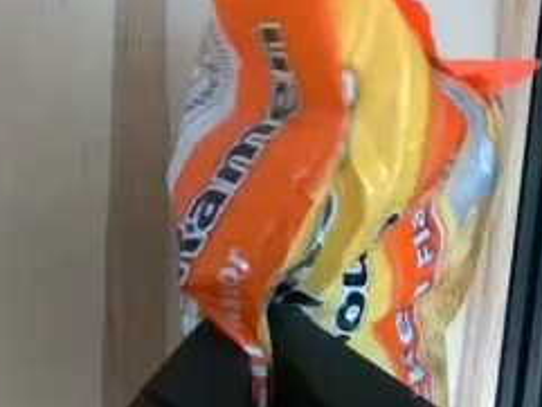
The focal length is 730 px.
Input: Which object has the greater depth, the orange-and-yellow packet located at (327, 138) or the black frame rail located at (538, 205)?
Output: the black frame rail
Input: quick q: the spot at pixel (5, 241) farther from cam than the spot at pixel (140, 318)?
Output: no
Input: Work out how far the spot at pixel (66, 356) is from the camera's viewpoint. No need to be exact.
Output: around 14 centimetres
